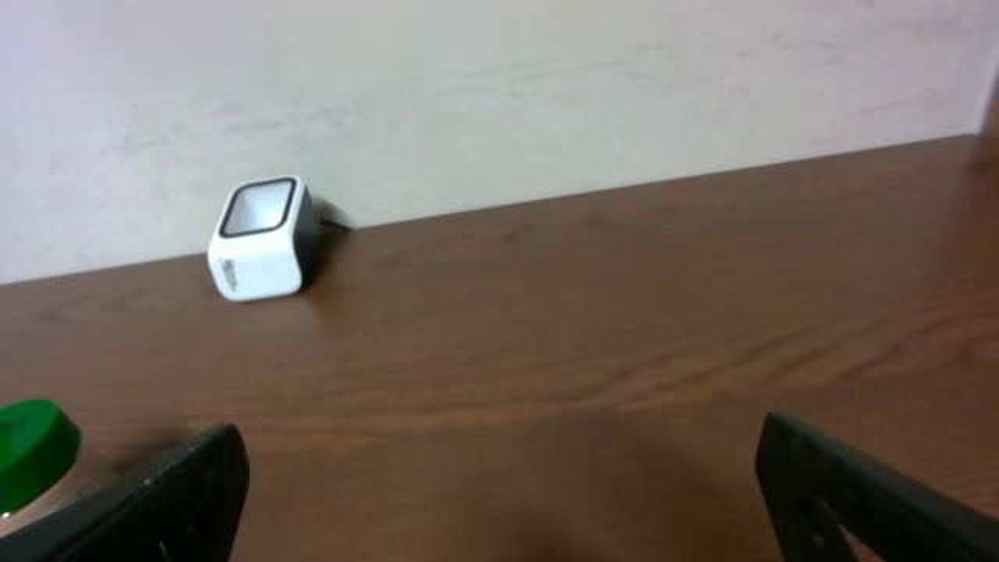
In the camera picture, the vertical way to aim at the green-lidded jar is down.
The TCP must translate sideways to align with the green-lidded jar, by 8.5 inches left.
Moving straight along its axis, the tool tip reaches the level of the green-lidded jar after 4.3 inches.
